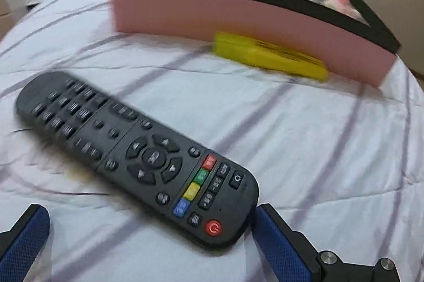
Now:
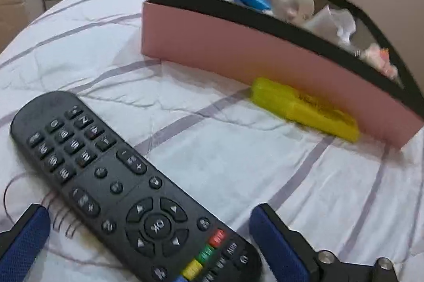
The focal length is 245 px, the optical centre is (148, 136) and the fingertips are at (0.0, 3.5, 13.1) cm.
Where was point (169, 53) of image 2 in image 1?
[138, 26]
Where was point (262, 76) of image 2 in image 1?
[223, 31]
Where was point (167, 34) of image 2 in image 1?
[134, 9]
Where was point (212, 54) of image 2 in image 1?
[173, 19]
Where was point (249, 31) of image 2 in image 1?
out of view
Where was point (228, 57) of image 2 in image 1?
[188, 19]
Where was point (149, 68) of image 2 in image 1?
[121, 40]
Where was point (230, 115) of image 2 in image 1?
[192, 66]
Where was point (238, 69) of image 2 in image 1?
[201, 29]
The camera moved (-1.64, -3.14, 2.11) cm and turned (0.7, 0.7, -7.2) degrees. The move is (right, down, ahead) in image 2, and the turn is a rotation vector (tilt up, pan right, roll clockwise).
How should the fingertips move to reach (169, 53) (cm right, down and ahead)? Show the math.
In image 1: (138, 26)
Lens distortion: too large to triangulate
Depth ≈ 17.5 cm
Right of the camera ≈ 1.6 cm
Down from the camera ≈ -6.1 cm
Offset = (right, down, depth) − fingertips = (1.6, -6.1, 17.5) − (0.0, 3.5, 13.1) = (1.6, -9.6, 4.4) cm
Between the fingers? no
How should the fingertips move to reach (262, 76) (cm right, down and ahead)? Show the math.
In image 1: (223, 31)
Lens distortion: too large to triangulate
Depth ≈ 16.0 cm
Right of the camera ≈ 8.3 cm
Down from the camera ≈ -4.4 cm
Offset = (right, down, depth) − fingertips = (8.3, -4.4, 16.0) − (0.0, 3.5, 13.1) = (8.3, -7.9, 2.9) cm
Between the fingers? no
